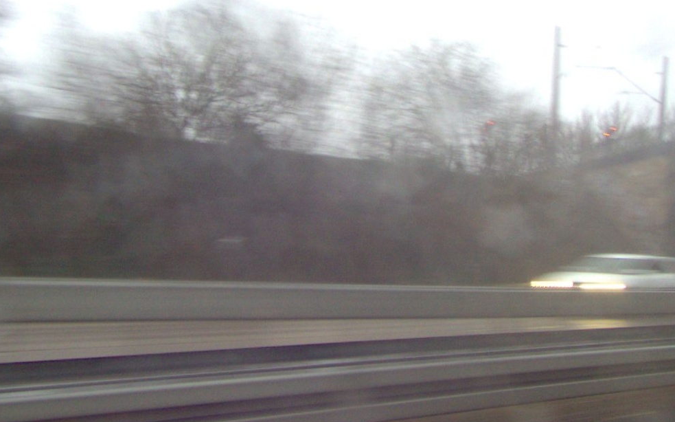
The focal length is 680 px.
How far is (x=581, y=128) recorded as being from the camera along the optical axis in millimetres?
33513

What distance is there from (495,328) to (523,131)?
91.5 feet

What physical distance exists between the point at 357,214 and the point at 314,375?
24.0 meters

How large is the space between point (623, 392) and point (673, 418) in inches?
27.6

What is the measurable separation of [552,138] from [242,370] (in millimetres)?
32193

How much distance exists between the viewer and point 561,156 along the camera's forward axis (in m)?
31.7

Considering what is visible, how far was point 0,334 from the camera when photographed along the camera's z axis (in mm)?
2872

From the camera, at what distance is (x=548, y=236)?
98.6 feet

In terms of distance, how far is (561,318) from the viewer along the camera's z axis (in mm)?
5475

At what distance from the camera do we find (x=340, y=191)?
82.2 ft

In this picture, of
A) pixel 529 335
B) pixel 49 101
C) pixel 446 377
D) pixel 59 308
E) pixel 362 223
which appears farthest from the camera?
pixel 362 223

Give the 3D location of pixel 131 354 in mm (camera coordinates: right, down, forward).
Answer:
(-1188, 797, 3795)

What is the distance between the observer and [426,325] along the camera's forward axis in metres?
4.51

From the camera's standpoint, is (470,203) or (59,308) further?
(470,203)

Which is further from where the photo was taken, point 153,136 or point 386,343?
point 153,136

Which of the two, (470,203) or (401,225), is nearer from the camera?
(401,225)

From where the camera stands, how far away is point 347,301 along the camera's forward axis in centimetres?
392

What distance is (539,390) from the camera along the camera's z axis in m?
4.57

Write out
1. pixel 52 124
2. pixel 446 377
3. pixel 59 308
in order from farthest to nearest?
1. pixel 52 124
2. pixel 446 377
3. pixel 59 308

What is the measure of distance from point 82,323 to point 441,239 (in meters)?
25.4

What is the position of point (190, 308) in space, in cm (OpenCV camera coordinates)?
(-75, 48, 340)

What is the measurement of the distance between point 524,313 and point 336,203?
20931mm

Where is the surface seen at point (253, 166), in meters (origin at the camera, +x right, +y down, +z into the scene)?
(-3.06, -1.53, 24.57)
